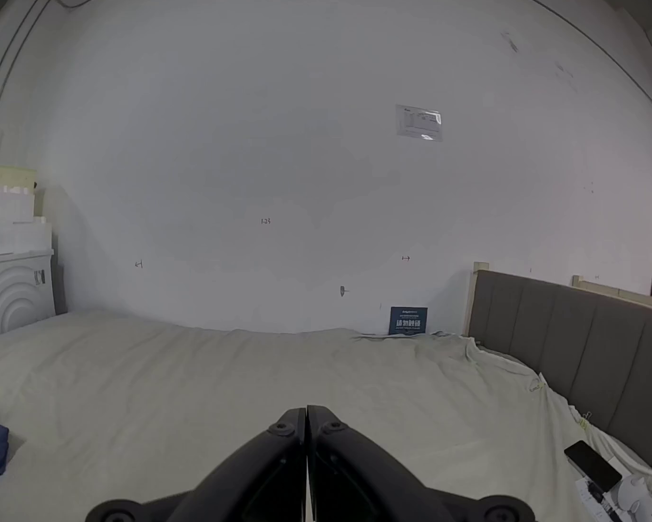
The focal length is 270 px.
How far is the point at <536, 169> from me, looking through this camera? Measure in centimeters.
116.8cm.
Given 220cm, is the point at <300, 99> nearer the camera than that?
Yes
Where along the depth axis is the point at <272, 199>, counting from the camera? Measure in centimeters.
The camera is 113.7cm from the point at <272, 199>.
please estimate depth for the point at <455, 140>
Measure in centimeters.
About 115.1cm.
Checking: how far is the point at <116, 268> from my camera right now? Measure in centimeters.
112.0cm or so.
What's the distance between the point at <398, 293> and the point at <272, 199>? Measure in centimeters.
The distance is about 68.9cm.
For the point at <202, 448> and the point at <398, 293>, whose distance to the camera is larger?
It's the point at <398, 293>.
